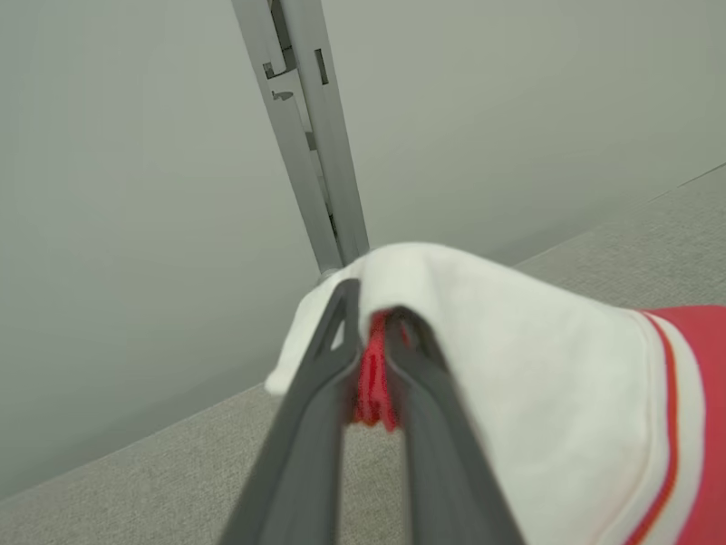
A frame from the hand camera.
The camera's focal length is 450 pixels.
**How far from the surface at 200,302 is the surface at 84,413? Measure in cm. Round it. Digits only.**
21

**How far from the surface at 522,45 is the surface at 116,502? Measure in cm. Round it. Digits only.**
59

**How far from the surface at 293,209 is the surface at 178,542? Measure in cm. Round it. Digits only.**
36

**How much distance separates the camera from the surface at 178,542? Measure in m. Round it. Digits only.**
0.22

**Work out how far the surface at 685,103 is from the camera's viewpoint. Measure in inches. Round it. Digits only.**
27

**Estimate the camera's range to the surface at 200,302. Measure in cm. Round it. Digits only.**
53

